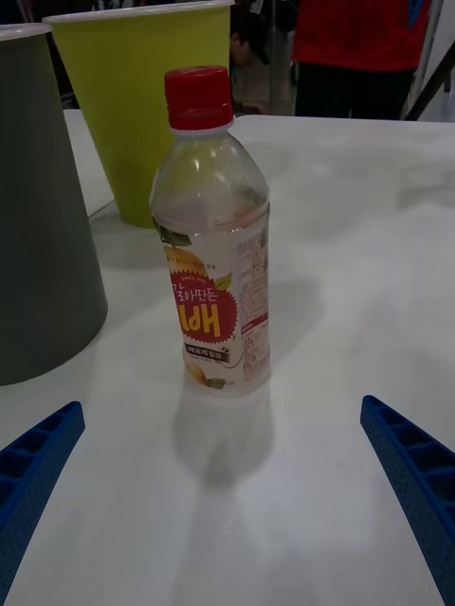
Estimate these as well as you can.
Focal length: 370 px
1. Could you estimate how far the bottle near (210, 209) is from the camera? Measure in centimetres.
Approx. 18.7 cm.
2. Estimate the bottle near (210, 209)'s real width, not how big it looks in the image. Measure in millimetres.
Approx. 61 mm.
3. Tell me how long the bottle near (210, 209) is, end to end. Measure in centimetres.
Approx. 19.9 cm.
